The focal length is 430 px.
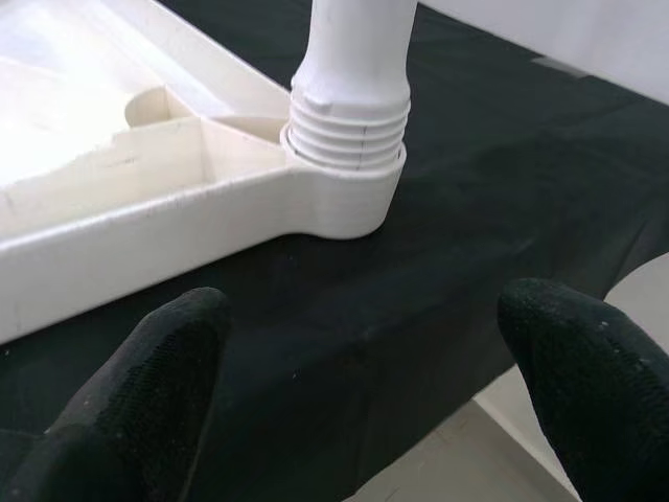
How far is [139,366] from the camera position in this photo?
0.07 meters

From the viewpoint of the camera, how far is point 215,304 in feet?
0.30

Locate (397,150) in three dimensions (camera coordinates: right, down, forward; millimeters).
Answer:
(28, -46, 192)

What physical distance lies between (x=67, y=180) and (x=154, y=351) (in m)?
0.12

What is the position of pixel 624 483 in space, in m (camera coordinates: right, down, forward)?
(0.043, 0.035, 0.063)

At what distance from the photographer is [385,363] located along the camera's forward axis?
0.573 ft

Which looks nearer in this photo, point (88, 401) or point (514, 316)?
point (88, 401)

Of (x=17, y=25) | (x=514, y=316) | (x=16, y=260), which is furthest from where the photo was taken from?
(x=17, y=25)

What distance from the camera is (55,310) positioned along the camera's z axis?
141 millimetres

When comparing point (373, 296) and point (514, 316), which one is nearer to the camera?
point (514, 316)

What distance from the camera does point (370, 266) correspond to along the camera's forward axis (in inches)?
7.38

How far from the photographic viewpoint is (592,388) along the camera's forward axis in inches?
2.72

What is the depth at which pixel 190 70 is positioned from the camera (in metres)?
0.25

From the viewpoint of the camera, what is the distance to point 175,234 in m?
0.16

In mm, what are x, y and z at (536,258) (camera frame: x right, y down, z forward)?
(107, 4, 226)

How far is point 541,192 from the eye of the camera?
26.2 centimetres

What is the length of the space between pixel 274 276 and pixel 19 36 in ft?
0.91

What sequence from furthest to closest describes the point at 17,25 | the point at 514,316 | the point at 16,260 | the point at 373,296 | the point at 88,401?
the point at 17,25 → the point at 373,296 → the point at 16,260 → the point at 514,316 → the point at 88,401

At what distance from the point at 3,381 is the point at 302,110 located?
13.5 cm

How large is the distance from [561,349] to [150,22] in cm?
32.0

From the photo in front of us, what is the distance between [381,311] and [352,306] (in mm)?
11

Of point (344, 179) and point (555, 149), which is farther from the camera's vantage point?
point (555, 149)
